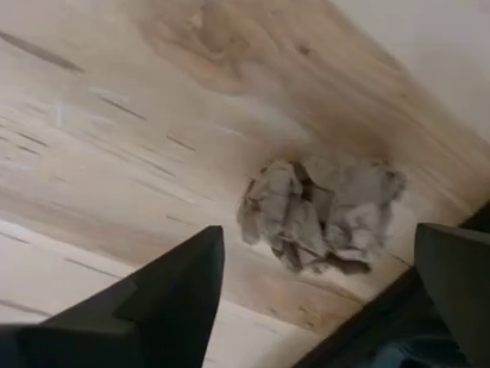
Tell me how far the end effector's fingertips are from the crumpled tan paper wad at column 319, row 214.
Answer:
4.4 centimetres.
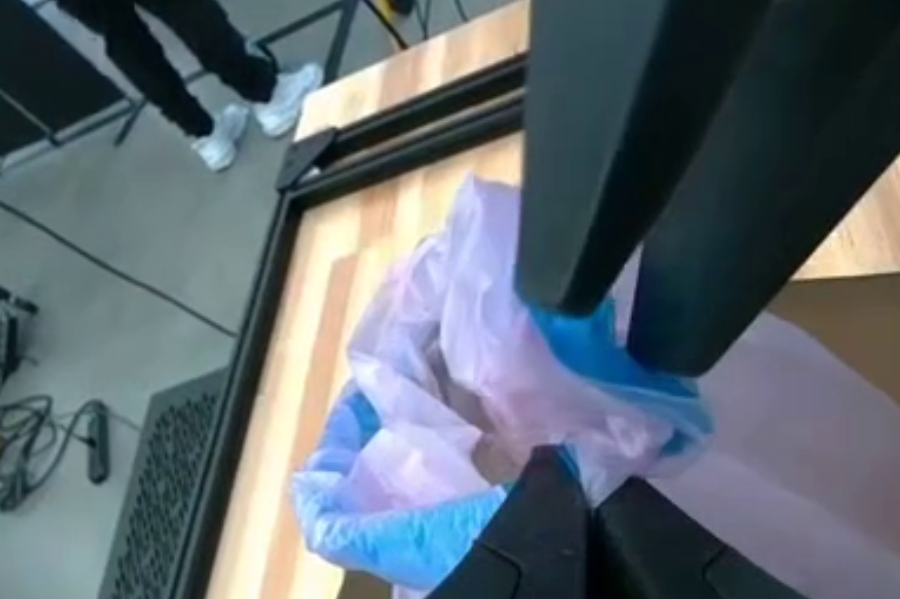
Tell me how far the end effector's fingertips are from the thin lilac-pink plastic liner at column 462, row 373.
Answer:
2.7 centimetres.
